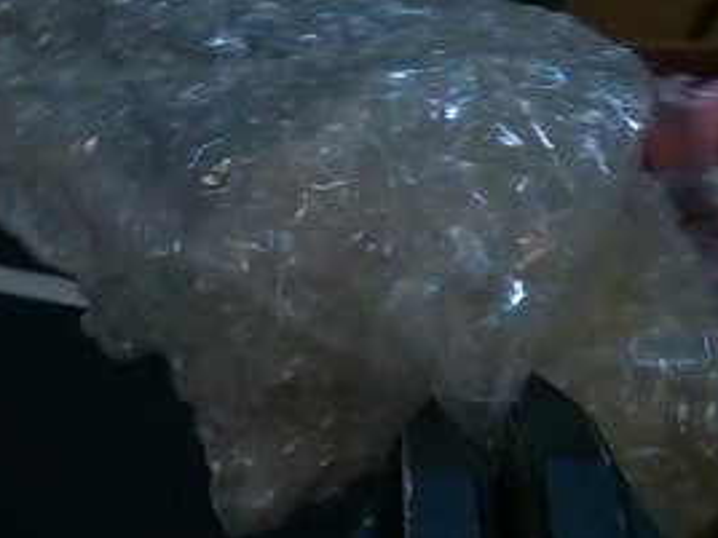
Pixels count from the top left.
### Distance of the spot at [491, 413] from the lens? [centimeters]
10.5 cm.

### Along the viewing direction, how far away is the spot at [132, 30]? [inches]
5.9 in.

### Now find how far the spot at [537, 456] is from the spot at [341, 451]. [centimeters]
3.5 cm.

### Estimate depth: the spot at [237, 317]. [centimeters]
11.5 cm.

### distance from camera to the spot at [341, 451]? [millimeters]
118 mm.

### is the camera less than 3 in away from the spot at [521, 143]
No.

